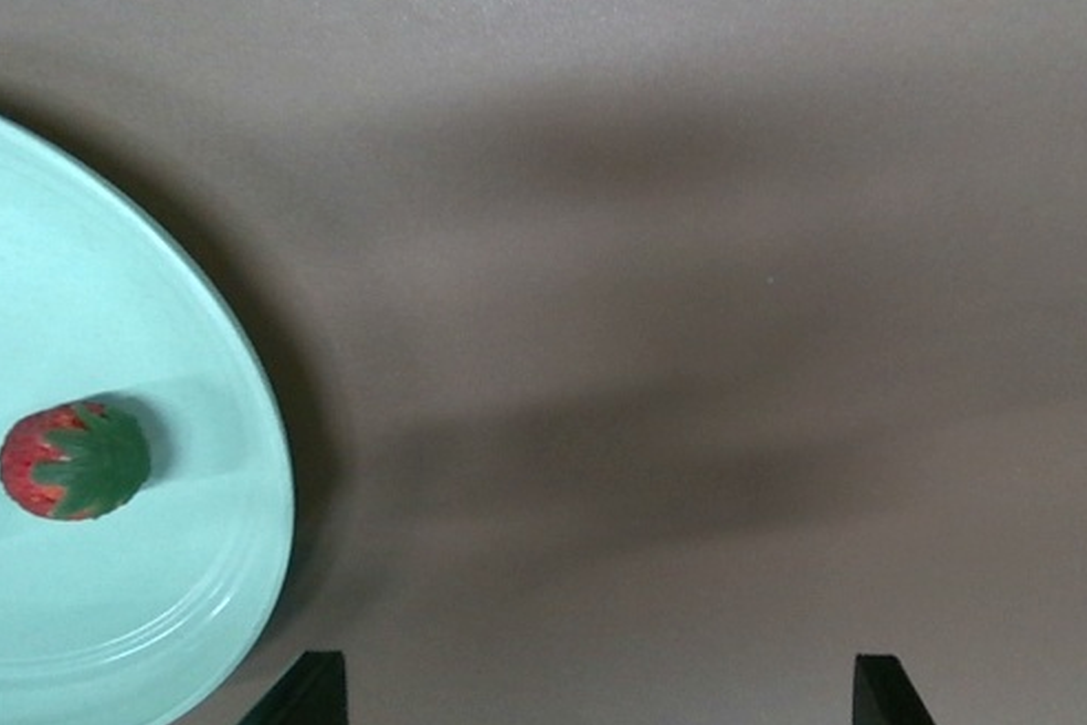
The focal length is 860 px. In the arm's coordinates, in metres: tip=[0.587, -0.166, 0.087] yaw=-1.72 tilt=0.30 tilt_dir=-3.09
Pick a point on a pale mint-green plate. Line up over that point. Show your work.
Pale mint-green plate: at (87, 631)
Going straight down, the gripper lands at: (600, 441)
Gap right in the picture ≈ -0.155 m
Gap up in the picture ≈ -0.051 m
Picture right, in the arm's axes = (cos(yaw), sin(yaw)) = (cos(-1.72), sin(-1.72)) = (-0.149, -0.989)
Picture up, in the arm's axes = (-sin(yaw), cos(yaw)) = (0.989, -0.149)
Move = gap right × picture right + gap up × picture up = -0.155 × (-0.149, -0.989) + (-0.051) × (0.989, -0.149) = (-0.027, 0.161) m
Goal = tip + move = (0.587, -0.166) + (-0.027, 0.161) = (0.560, -0.005) m
Distance to move = √((-0.027)² + 0.161²) = 0.163 m
Lined up already (within 0.02 m)? 0.163 ≥ 0.02, so no
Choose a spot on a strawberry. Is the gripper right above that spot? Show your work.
Strawberry: at (71, 460)
Going straight down, the gripper lands at: (600, 441)
Gap right in the picture ≈ -0.130 m
Gap up in the picture ≈ 0.017 m (measured in the arm's xy plane; from this camera angle, the point appears below the landing spot)
Picture right, in the arm's axes = (cos(yaw), sin(yaw)) = (cos(-1.72), sin(-1.72)) = (-0.149, -0.989)
Picture up, in the arm's axes = (-sin(yaw), cos(yaw)) = (0.989, -0.149)
Move = gap right × picture right + gap up × picture up = -0.130 × (-0.149, -0.989) + 0.017 × (0.989, -0.149) = (0.036, 0.126) m
Goal = tip + move = (0.587, -0.166) + (0.036, 0.126) = (0.623, -0.040) m
Distance to move = √(0.036² + 0.126²) = 0.131 m
Lined up (within 0.02 m)? 0.131 ≥ 0.02, so no
